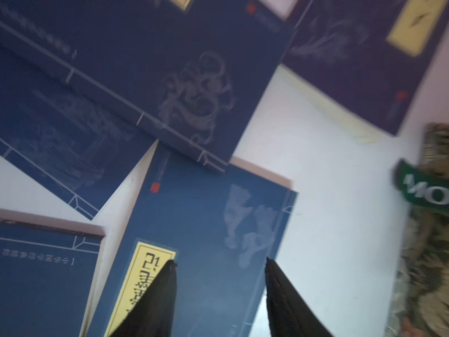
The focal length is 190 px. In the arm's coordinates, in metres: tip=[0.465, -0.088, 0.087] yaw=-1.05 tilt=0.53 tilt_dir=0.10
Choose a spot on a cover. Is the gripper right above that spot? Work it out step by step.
Cover: pixel (207, 219)
Spot straight below the gripper: (201, 230)
Offset right in the image ≈ 0.005 m
Offset up in the image ≈ 0.009 m
Image right, in the arm's axes = (cos(yaw), sin(yaw)) = (cos(-1.05), sin(-1.05)) = (0.498, -0.867)
Image up, in the arm's axes = (-sin(yaw), cos(yaw)) = (0.867, 0.498)
Move = offset right × image right + offset up × image up = 0.005 × (0.498, -0.867) + 0.009 × (0.867, 0.498) = (0.010, 0.000) m
Goal = tip + move = (0.465, -0.088) + (0.010, 0.000) = (0.475, -0.088) m
Length of the move = √(0.010² + 0.000²) = 0.010 m
Lined up (within 0.02 m)? 0.010 < 0.02, so yes
